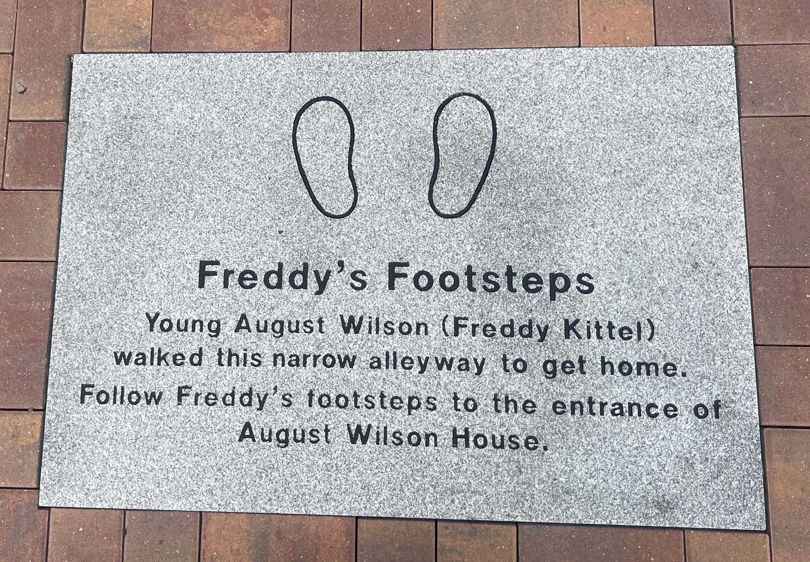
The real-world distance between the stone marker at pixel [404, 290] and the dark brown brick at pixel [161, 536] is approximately 449 mm.
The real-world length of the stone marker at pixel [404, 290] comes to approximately 913 mm.
